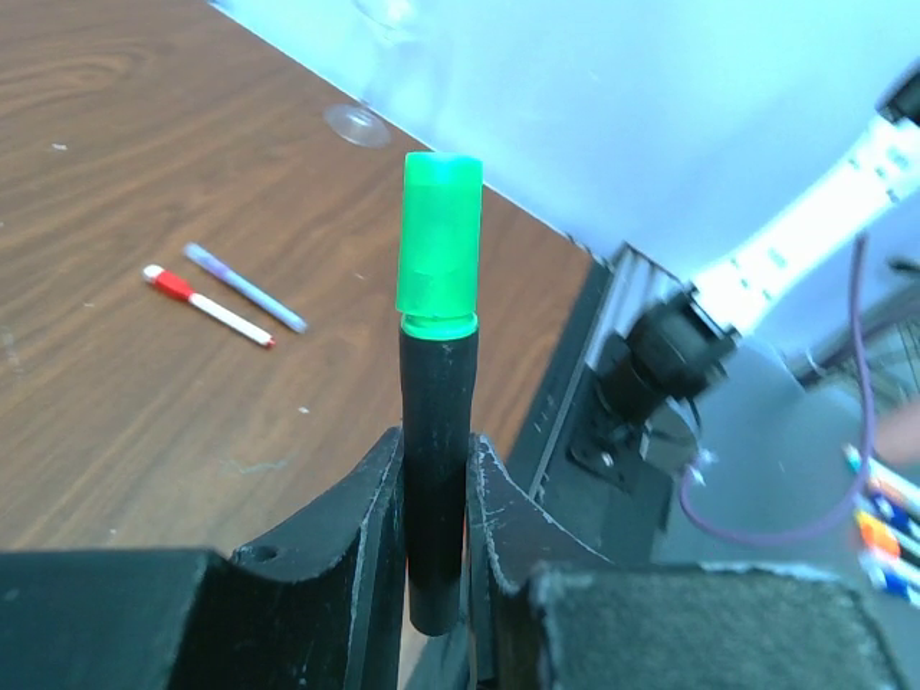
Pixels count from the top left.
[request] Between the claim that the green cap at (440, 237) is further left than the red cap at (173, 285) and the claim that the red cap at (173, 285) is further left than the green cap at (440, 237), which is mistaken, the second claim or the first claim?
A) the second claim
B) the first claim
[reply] B
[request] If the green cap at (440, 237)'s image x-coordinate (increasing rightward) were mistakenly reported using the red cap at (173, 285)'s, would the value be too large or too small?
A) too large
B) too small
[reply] B
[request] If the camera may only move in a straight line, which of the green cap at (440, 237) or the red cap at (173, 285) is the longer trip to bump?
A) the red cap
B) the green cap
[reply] A
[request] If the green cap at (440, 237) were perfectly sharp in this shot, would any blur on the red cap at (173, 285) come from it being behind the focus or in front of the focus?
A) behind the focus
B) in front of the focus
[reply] A
